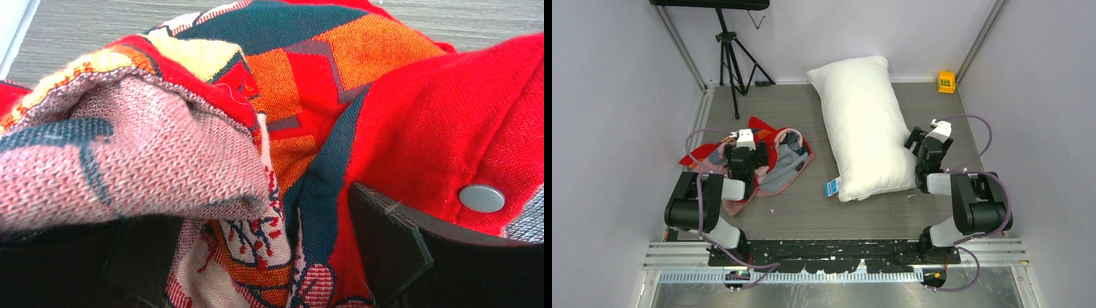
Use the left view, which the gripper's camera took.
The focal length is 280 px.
Along the gripper's pointing direction, the pillowcase at (398,115) lies ahead of the fingertips by 0.010 metres.
Measured against the claw, the pillowcase at (398,115) lies right.
